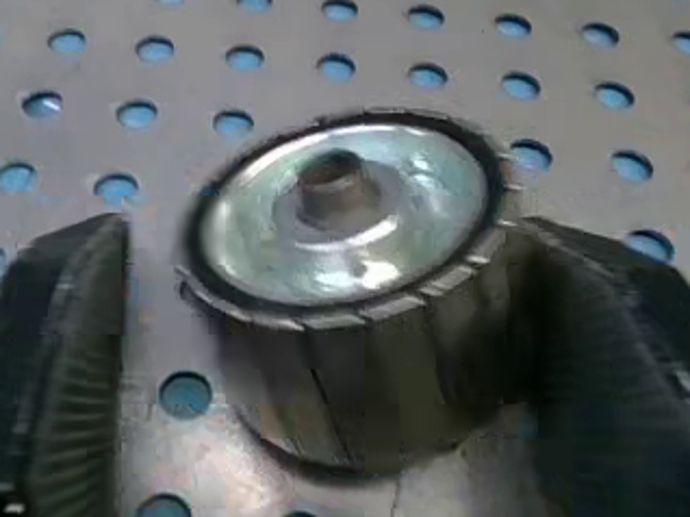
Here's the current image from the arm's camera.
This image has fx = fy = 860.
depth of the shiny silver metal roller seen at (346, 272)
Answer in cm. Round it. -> It's roughly 9 centimeters from the lens.
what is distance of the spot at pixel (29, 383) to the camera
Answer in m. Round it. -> 0.07 meters from the camera.
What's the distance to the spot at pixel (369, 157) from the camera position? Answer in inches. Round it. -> It's roughly 4 inches from the lens.
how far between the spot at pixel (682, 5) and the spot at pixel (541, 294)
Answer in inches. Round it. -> approx 3 inches
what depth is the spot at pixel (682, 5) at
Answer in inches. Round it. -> Maybe 6 inches.
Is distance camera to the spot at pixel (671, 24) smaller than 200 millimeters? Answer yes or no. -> Yes
